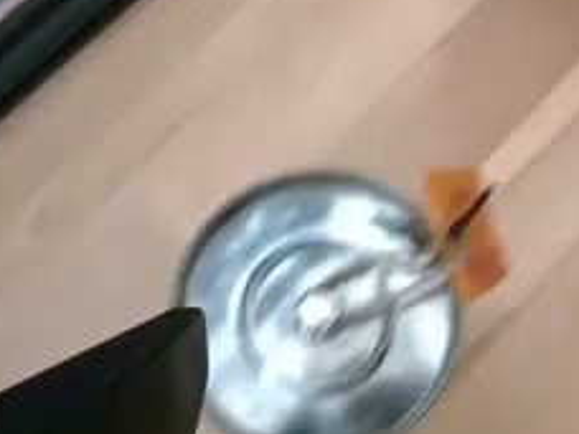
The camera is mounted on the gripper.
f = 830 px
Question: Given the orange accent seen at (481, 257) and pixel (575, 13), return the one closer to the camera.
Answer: the orange accent seen at (481, 257)

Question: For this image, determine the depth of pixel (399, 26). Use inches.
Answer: 12.7 in

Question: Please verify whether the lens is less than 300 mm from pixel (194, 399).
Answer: yes

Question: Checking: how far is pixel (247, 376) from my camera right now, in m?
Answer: 0.213 m

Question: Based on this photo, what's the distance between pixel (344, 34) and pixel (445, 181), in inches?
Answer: 5.2 in

